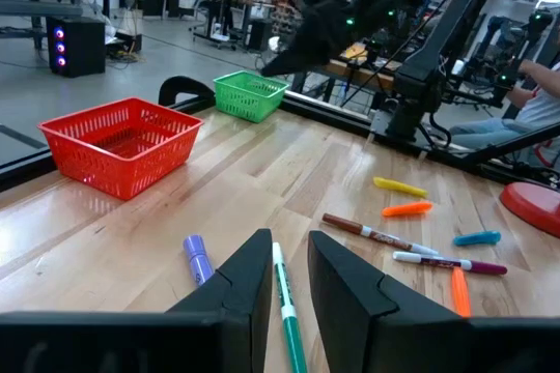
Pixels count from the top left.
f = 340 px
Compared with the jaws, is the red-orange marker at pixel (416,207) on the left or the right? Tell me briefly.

Right!

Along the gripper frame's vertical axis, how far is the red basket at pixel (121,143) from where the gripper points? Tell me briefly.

Shift 3.9 cm down.

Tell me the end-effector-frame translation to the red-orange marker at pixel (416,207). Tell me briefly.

You'd move 19.8 cm right, 12.7 cm down and 33.3 cm forward.

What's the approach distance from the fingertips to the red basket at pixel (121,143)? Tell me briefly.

34.4 cm forward.

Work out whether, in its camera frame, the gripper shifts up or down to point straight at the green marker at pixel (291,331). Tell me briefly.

Move down in the image.

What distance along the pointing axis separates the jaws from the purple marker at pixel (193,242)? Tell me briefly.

It's 16.8 cm.

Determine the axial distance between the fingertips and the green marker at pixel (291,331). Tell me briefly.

Close to 9.9 cm.

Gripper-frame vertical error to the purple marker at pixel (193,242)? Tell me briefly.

It's 9.1 cm down.

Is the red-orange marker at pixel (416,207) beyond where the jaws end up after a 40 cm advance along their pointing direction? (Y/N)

N

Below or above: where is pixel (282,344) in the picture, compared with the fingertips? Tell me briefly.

Pixel (282,344) appears below the fingertips in the picture.

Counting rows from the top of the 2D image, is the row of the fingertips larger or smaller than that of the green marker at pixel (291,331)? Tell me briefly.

The row number is smaller for the fingertips.

